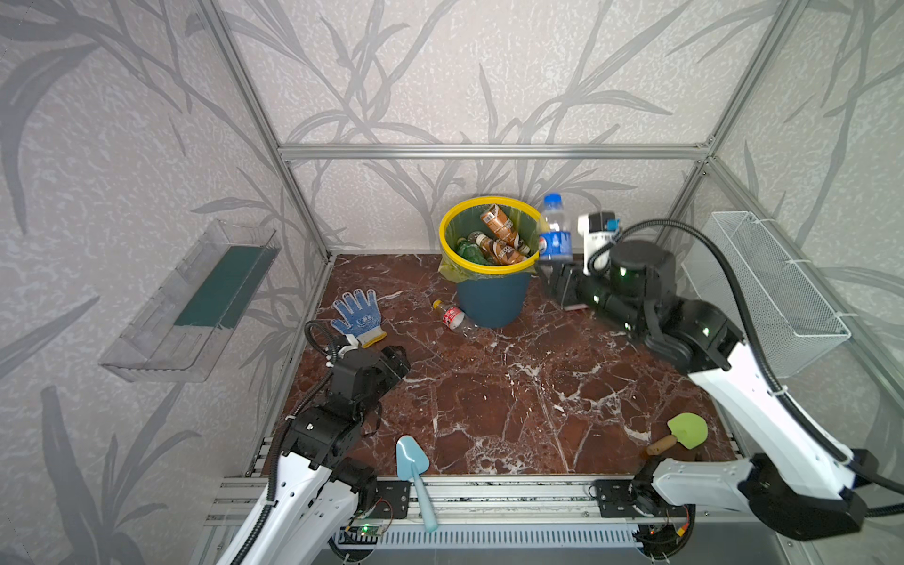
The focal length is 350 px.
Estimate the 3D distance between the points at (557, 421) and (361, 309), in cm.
65.5
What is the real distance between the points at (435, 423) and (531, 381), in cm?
27.2
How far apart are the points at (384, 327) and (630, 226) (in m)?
0.768
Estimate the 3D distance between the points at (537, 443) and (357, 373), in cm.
50.8
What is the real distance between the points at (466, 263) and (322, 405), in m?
0.412
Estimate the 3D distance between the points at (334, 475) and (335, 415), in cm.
19.7
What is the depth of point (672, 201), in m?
1.130
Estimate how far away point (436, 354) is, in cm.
98.8
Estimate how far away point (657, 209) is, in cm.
116.4
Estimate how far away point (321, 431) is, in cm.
49.7
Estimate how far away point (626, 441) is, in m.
0.837
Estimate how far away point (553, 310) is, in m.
1.084
